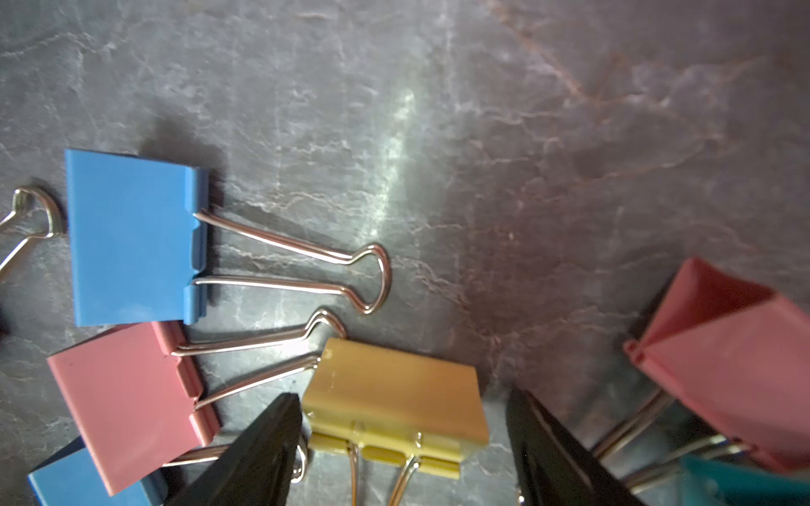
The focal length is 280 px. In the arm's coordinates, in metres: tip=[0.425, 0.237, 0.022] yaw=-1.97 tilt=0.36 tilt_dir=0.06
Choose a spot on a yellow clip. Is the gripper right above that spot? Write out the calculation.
Yellow clip: at (395, 391)
Where the gripper would land: (401, 411)
Offset right in the image ~ 0.000 m
Offset up in the image ~ 0.014 m
Image right, in the arm's axes = (cos(yaw), sin(yaw)) = (cos(-1.97), sin(-1.97)) = (-0.389, -0.921)
Image up, in the arm's axes = (-sin(yaw), cos(yaw)) = (0.921, -0.389)
Move = offset right * image right + offset up * image up = 0.000 * (-0.389, -0.921) + 0.014 * (0.921, -0.389) = (0.013, -0.005) m
New position = tip + move = (0.425, 0.237) + (0.013, -0.005) = (0.438, 0.232) m
Distance to move = sqrt(0.013**2 + (-0.005)**2) = 0.014 m
Lined up (within 0.02 m)? 0.014 < 0.02, so yes
